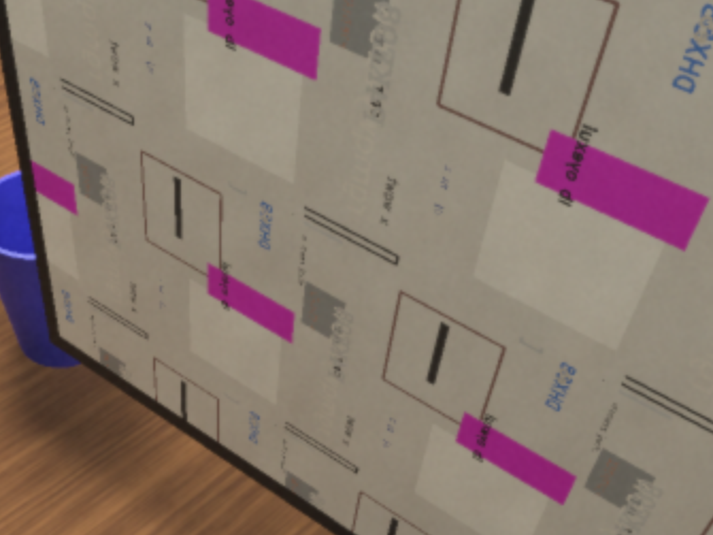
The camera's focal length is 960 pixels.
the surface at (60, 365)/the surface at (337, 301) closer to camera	surface at (337, 301)
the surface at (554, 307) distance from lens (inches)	10
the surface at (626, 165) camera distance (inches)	9
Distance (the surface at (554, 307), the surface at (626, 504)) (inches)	3
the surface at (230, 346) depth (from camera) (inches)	14
